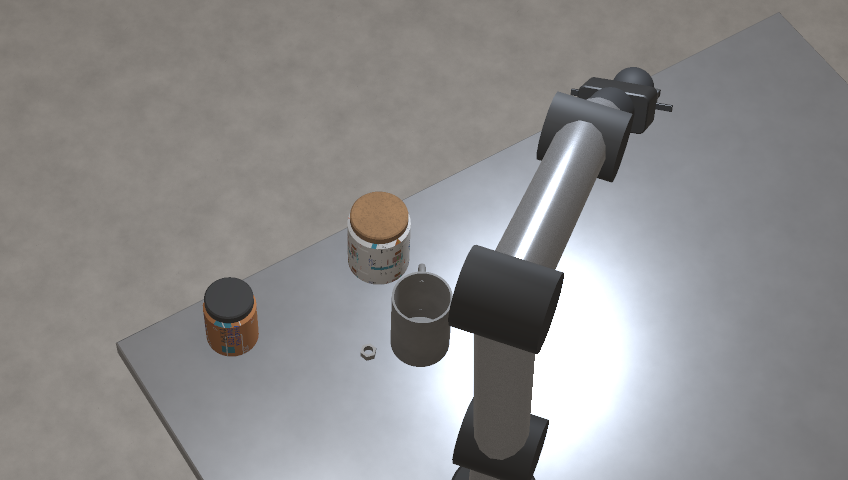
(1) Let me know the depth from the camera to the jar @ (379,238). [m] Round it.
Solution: 2.5 metres
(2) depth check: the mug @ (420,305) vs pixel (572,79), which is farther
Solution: pixel (572,79)
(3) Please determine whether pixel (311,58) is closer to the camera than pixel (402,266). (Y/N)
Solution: N
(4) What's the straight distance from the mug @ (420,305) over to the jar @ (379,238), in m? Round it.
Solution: 0.1 metres
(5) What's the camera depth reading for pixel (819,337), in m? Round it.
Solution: 2.6 metres
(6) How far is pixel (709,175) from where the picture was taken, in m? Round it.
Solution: 2.7 metres
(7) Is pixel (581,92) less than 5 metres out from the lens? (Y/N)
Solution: Y
